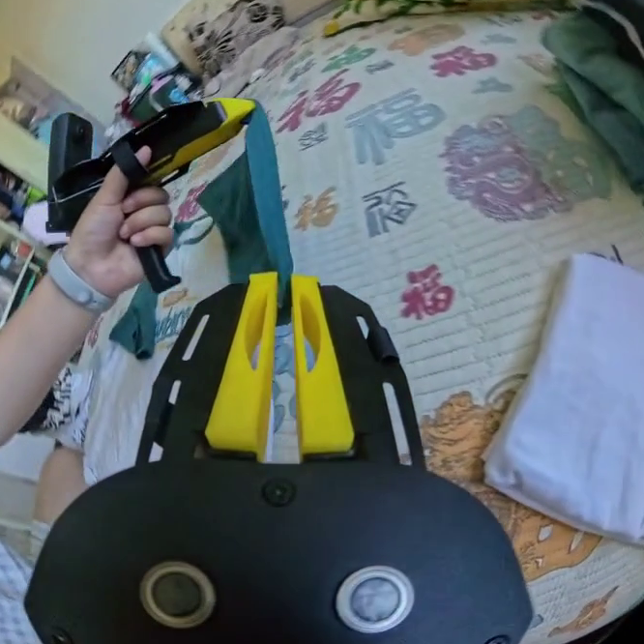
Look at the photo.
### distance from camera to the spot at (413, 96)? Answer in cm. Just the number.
36.0

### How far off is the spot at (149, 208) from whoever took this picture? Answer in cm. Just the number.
17.8

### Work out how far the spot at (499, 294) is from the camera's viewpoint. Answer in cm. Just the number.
22.0

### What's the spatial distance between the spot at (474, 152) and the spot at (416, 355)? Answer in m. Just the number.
0.261

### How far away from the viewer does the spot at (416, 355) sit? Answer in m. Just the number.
0.243

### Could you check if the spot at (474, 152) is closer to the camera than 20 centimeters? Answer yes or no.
No

